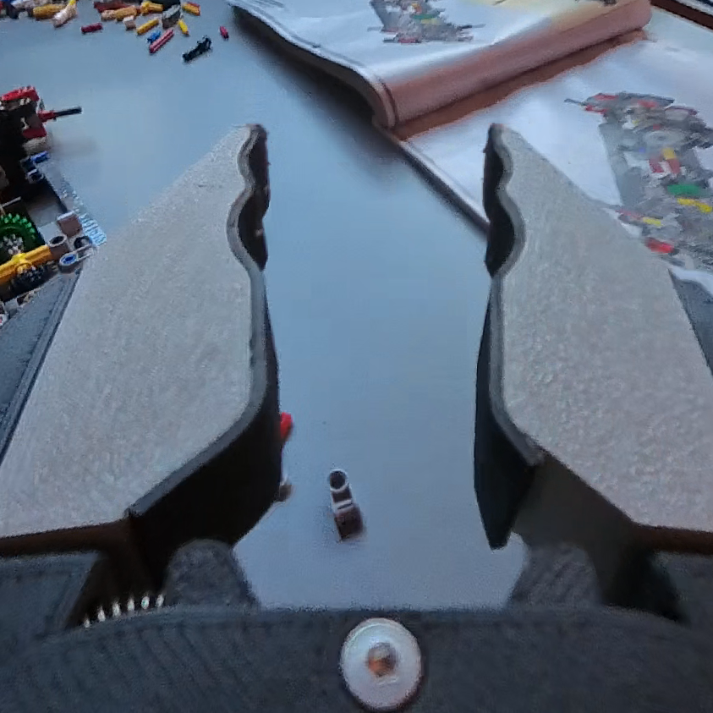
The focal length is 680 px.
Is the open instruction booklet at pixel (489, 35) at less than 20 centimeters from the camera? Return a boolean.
False

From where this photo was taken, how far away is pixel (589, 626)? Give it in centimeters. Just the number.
5.8

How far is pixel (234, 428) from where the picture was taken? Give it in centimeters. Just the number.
7.6

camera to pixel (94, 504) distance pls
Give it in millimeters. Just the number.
70

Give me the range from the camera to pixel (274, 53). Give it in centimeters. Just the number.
43.3

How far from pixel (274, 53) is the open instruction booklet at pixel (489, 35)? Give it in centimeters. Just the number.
15.6

